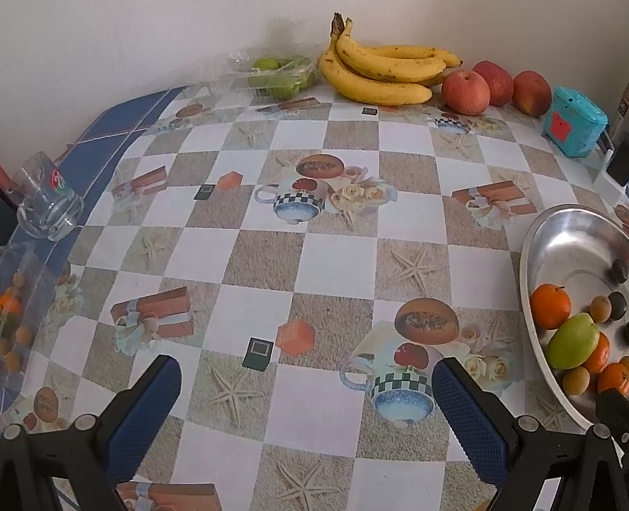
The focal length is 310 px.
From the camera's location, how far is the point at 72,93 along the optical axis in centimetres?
53.1

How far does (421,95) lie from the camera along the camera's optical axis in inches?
14.59

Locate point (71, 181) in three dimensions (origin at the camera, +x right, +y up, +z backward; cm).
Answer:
(-43.9, 14.0, -41.2)

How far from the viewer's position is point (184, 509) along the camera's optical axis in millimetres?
155

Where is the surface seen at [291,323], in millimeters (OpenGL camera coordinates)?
(-18, -54, -239)

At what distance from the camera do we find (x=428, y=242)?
267 mm

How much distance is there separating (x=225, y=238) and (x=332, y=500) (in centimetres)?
25.0

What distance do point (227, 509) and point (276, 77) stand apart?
1.657 ft

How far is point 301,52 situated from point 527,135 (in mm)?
395

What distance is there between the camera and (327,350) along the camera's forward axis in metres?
0.222

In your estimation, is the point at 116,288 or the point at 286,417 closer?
the point at 286,417

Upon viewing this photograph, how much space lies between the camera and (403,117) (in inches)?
14.68

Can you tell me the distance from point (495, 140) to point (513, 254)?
0.186 meters

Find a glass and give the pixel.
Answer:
(49, 200)

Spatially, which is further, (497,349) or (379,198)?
(379,198)

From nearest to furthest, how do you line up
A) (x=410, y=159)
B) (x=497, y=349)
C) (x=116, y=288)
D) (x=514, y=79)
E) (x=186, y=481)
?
(x=186, y=481)
(x=497, y=349)
(x=116, y=288)
(x=410, y=159)
(x=514, y=79)

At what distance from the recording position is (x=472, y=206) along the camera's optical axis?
0.284 meters

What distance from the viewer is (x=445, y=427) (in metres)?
0.180
